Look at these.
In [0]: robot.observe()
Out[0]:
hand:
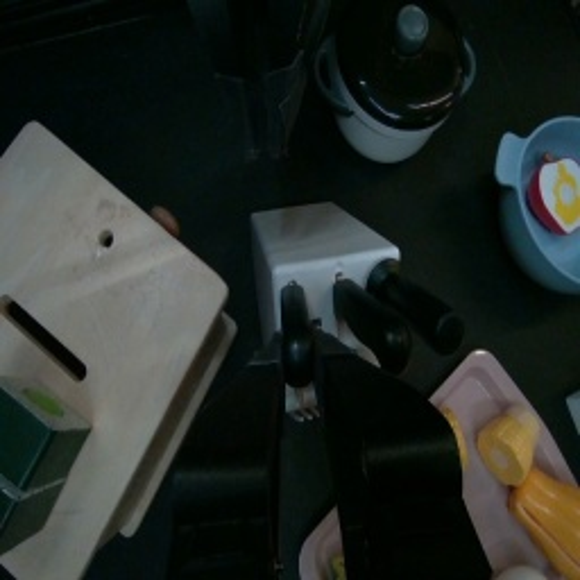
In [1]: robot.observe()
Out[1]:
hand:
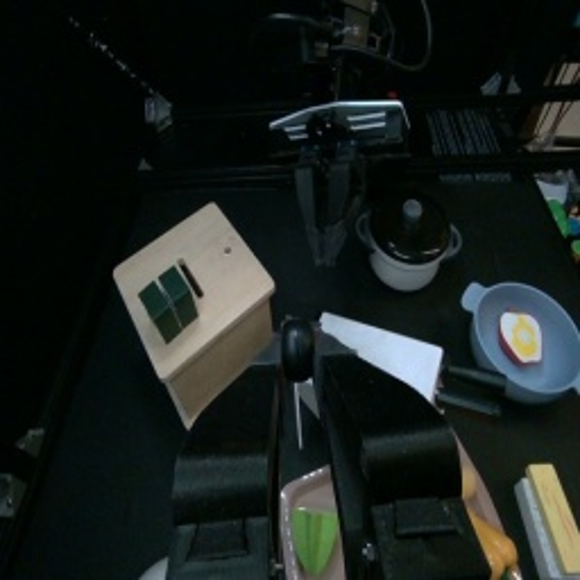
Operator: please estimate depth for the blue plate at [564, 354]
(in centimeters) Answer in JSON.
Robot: {"value_cm": 42.7}
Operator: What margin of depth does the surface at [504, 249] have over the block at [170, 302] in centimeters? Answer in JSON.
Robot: {"value_cm": 19.5}
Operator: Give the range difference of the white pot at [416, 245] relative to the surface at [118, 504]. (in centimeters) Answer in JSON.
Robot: {"value_cm": 7.8}
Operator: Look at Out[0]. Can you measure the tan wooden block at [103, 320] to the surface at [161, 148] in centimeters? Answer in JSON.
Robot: {"value_cm": 17.7}
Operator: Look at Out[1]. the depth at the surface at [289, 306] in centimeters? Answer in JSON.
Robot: {"value_cm": 52.8}
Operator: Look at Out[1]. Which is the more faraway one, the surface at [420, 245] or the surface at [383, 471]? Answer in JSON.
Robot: {"value": "surface at [420, 245]"}
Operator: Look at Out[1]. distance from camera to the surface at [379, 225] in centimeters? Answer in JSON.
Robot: {"value_cm": 51.1}
